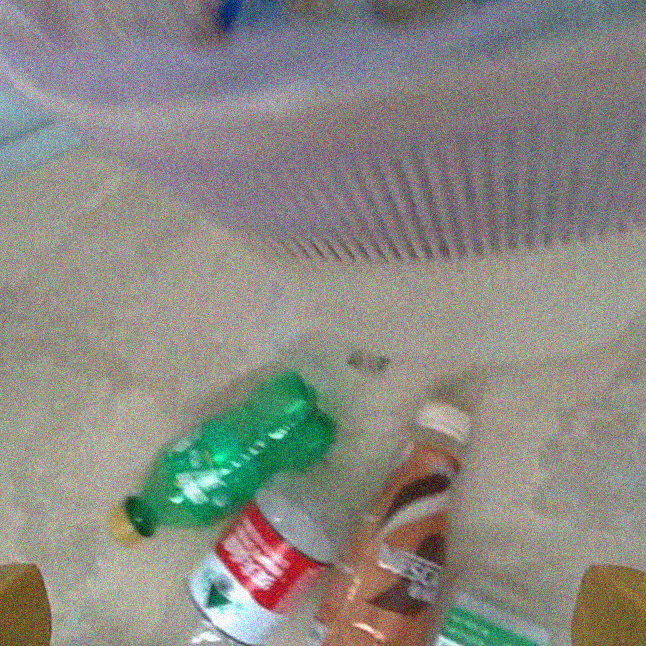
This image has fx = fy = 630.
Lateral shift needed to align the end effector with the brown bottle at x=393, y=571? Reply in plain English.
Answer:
4.4 centimetres right, approximately.
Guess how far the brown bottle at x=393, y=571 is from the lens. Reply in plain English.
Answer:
Around 33.4 centimetres.
